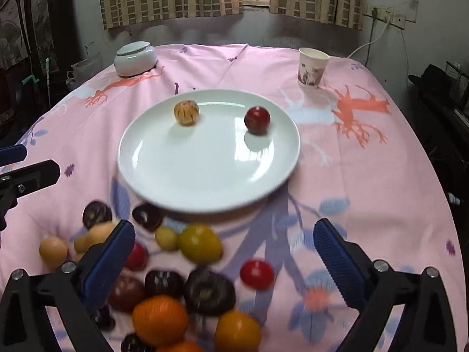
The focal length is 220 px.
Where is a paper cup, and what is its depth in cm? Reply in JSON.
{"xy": [312, 68], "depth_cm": 40.9}
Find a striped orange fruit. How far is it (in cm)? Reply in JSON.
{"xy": [185, 112], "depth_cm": 32.8}
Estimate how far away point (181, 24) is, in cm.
107.9
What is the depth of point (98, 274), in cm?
6.4
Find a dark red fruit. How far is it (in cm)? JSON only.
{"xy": [256, 120], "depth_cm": 30.5}
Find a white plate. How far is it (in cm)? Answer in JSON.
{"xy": [193, 177], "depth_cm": 27.2}
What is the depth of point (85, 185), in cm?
27.3
